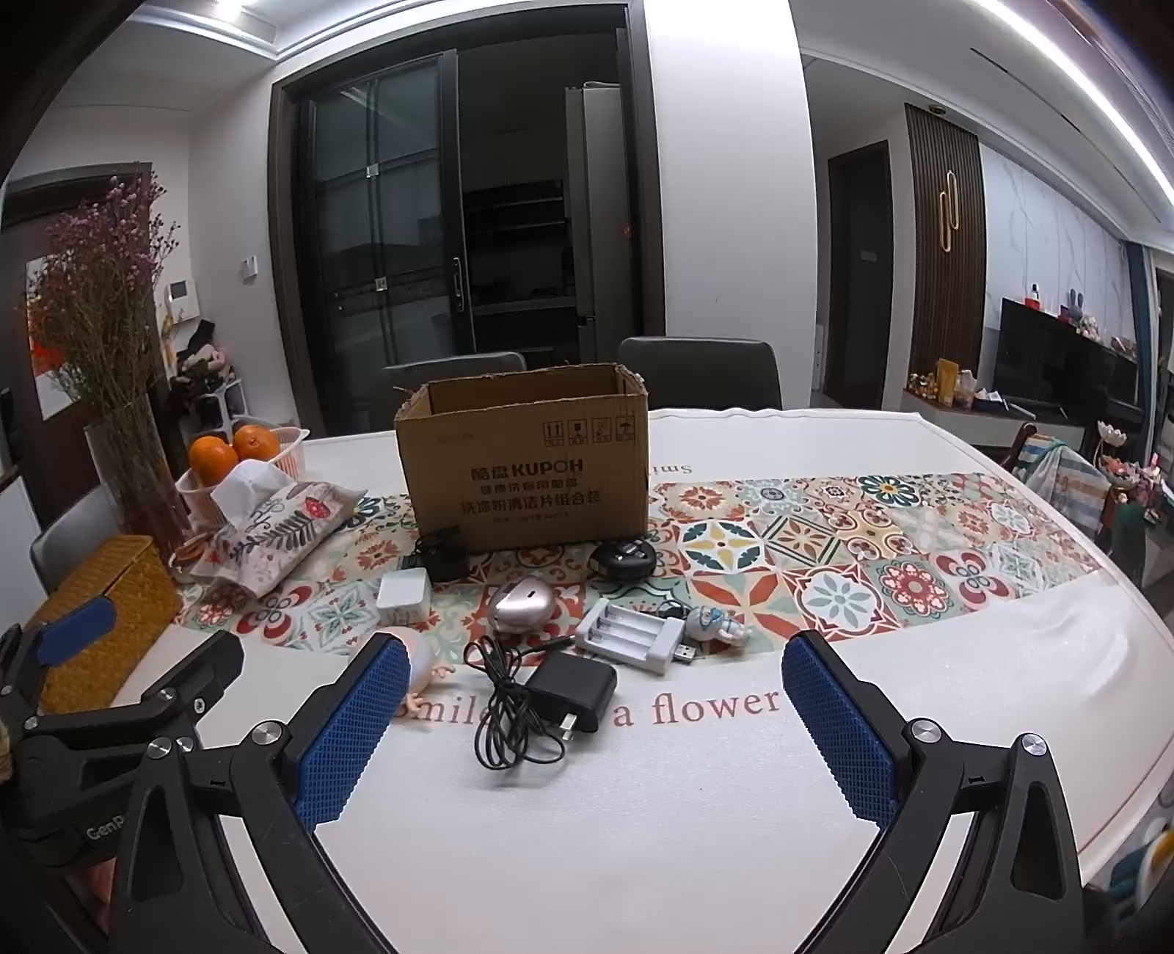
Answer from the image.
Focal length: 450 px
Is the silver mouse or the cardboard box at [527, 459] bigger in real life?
The cardboard box
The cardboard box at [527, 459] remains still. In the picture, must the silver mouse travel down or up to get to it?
Up
